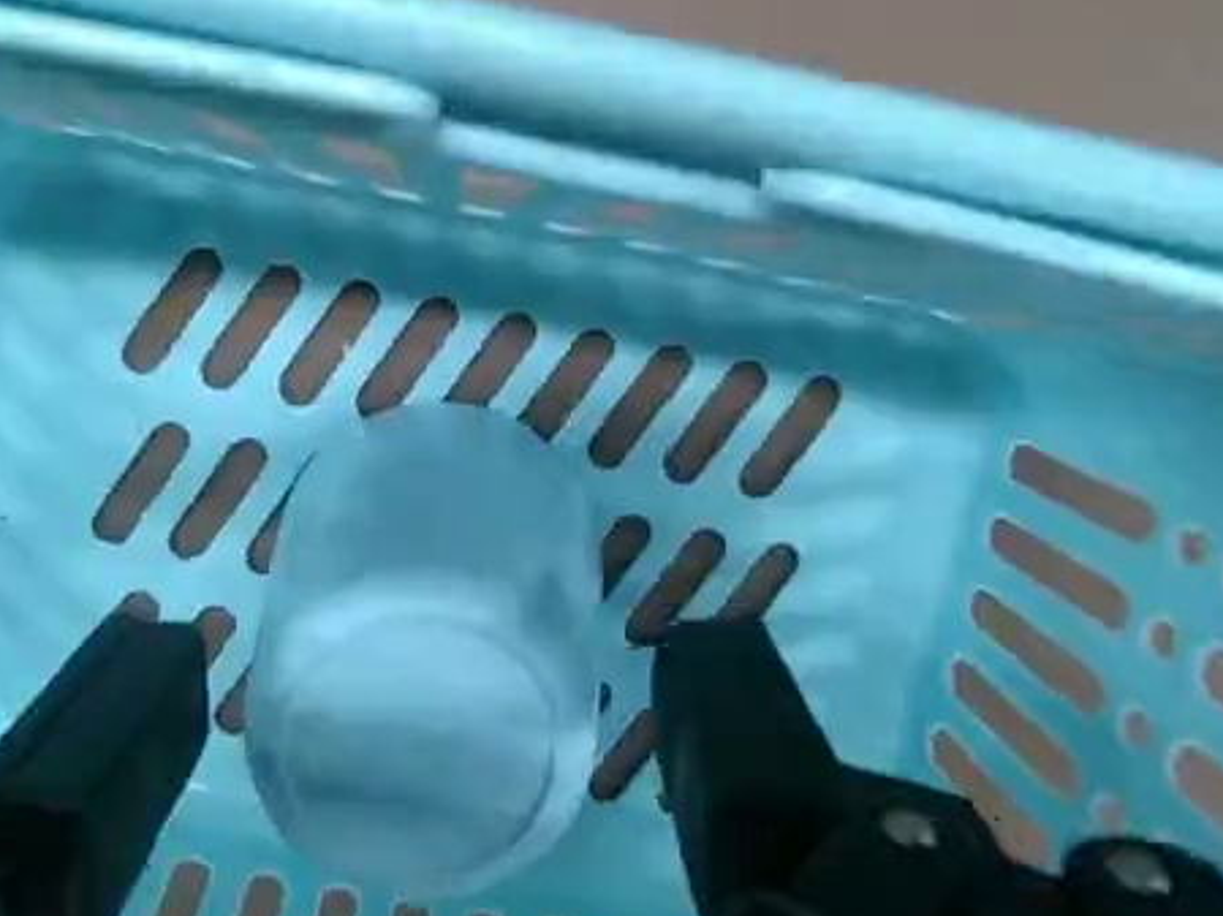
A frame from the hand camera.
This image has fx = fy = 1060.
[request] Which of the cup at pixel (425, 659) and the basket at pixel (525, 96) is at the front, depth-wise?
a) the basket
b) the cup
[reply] a
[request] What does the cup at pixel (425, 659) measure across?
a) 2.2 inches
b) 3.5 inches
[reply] a
